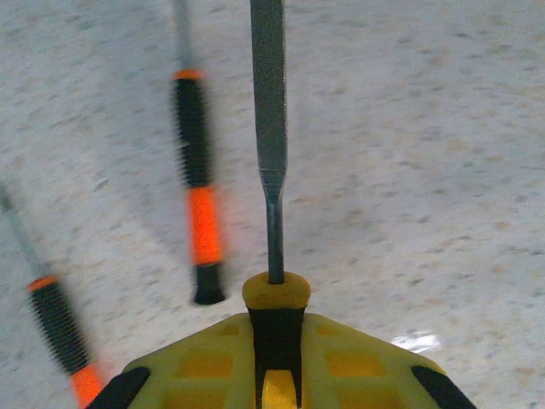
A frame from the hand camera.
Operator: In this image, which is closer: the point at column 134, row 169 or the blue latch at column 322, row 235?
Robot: blue latch not found
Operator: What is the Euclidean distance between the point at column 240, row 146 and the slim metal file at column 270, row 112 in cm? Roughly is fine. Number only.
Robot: 6
